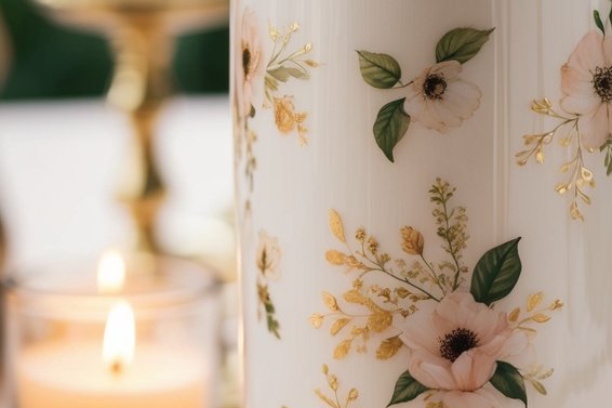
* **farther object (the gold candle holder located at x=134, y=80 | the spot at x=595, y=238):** The gold candle holder located at x=134, y=80
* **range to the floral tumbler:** 0.537 m
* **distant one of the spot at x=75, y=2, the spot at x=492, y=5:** The spot at x=75, y=2
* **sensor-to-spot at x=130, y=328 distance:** 0.687 m
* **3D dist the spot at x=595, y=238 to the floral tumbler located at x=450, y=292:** 0.033 m
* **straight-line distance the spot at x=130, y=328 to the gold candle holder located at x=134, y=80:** 0.136 m
